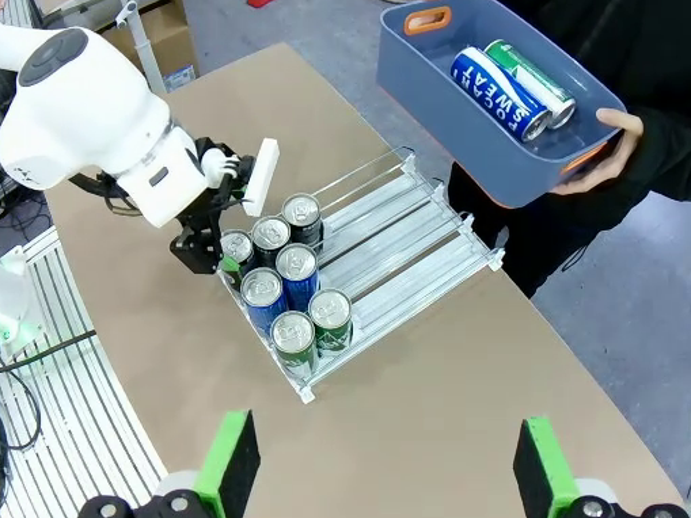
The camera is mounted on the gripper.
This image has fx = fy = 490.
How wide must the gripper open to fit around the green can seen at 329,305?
It measures about 4 cm.
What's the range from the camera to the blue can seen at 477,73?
The depth is 54 cm.
